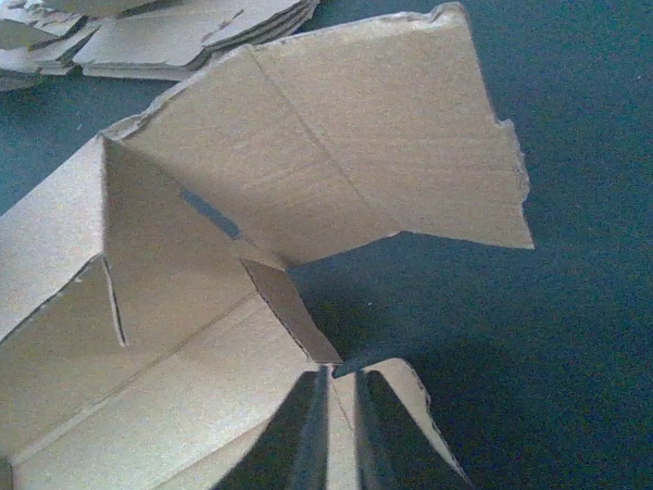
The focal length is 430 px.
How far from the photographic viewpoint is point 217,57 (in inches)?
10.63

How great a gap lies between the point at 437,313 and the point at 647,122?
10.5 cm

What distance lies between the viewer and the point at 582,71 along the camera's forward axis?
6.90 inches

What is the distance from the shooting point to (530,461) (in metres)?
0.129

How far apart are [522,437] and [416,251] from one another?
7.6 cm

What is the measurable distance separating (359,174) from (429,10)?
15.3cm

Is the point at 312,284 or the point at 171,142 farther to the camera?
the point at 312,284

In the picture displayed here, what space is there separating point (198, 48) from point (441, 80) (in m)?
0.251

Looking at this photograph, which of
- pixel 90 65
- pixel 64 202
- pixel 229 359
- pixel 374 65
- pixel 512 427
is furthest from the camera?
pixel 90 65

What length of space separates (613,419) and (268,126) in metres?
0.133

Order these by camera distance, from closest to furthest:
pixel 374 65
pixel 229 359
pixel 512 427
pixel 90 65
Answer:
1. pixel 374 65
2. pixel 512 427
3. pixel 229 359
4. pixel 90 65

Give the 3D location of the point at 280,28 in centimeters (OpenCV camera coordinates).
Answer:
(-2.8, -13.3, 26.0)

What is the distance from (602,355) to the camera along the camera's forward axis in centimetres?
13.2

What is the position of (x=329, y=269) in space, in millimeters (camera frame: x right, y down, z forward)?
(1, 11, 188)

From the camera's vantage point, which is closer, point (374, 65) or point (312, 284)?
point (374, 65)

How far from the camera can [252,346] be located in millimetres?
174

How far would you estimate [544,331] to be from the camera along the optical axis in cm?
14.2

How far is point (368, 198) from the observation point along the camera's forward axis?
142 mm

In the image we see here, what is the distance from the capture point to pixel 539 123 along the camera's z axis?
0.571 feet

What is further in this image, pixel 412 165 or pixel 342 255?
pixel 342 255

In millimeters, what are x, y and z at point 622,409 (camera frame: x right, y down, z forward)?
(88, 49, 125)

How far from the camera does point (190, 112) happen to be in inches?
4.59

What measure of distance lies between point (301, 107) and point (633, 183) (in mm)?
123
